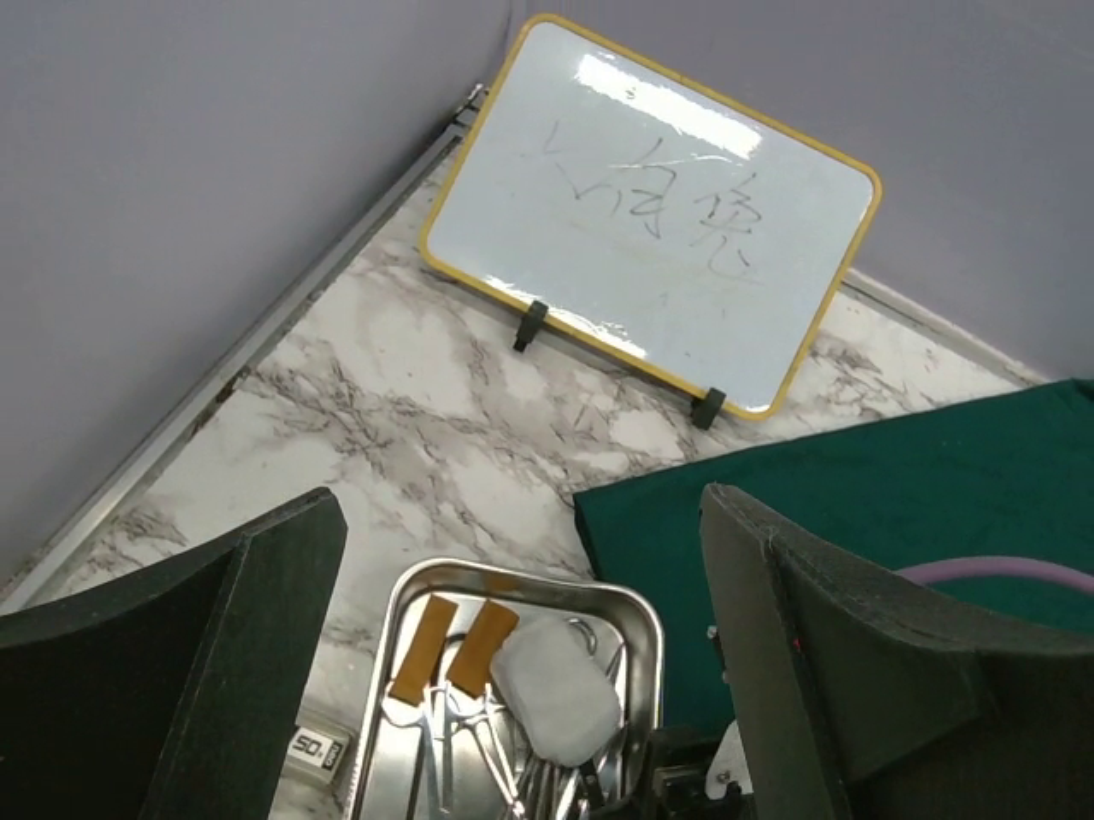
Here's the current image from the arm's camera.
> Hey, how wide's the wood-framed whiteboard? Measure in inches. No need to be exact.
12
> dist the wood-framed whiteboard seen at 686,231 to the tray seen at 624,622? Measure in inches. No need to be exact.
11
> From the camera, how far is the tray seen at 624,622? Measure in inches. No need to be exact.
16
